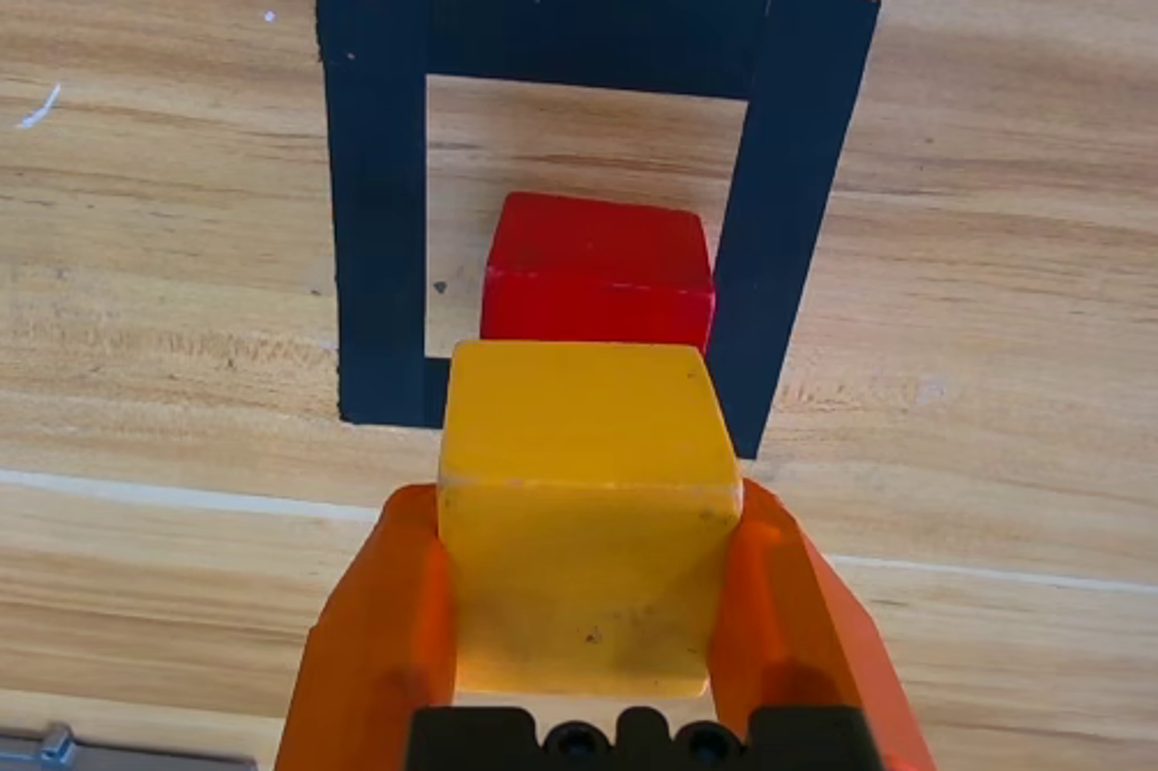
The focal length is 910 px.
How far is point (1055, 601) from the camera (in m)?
0.241
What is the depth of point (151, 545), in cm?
25.0
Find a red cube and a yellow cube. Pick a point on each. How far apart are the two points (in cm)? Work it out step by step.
Red cube: at (582, 268), depth ≈ 15.6 cm
Yellow cube: at (589, 476), depth ≈ 12.3 cm
Gap in the image plane ≈ 3.5 cm
Depth gap = 15.6 - 12.3 = 3.3 cm
Straight-line distance = √(gap in the image plane² + depth gap²) = √(3.5² + 3.3²) = 4.8 cm
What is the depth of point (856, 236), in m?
0.187
